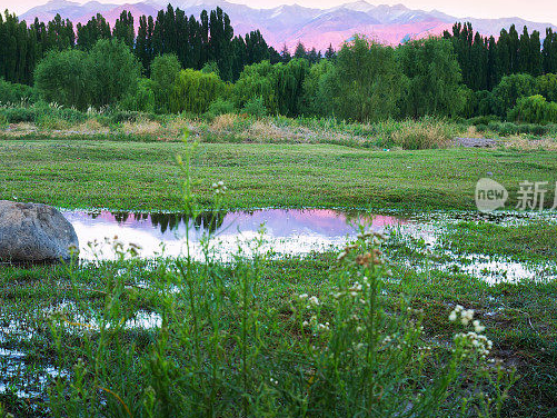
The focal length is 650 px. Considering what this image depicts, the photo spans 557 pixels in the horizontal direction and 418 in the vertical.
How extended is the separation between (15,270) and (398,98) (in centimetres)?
4750

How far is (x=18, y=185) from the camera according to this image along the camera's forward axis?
511 inches

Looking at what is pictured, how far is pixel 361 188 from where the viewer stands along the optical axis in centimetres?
1392

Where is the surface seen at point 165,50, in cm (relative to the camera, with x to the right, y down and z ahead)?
(-1379, -1928, 7888)

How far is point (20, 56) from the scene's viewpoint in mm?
69843

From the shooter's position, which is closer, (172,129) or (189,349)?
(189,349)

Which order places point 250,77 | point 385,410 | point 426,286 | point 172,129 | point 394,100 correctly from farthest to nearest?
point 250,77
point 394,100
point 172,129
point 426,286
point 385,410

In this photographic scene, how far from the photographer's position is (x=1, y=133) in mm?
25680

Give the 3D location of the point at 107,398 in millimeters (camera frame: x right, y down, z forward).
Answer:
(-665, 736, 2548)

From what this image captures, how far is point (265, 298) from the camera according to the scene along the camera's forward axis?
2.79 m

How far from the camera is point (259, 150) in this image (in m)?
23.1

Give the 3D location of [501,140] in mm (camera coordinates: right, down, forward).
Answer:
(11225, -3439, 32712)

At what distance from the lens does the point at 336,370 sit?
225 centimetres

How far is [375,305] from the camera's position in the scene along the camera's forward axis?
2347 millimetres

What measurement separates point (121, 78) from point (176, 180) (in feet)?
122

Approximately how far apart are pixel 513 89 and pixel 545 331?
70.6m

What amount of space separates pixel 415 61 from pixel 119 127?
3277 centimetres

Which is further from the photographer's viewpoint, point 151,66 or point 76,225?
point 151,66

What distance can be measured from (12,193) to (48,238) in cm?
493

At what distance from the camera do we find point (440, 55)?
54.7 m

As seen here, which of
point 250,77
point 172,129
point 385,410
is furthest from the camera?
point 250,77

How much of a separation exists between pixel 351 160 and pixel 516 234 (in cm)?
1140

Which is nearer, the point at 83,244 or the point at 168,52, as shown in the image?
the point at 83,244
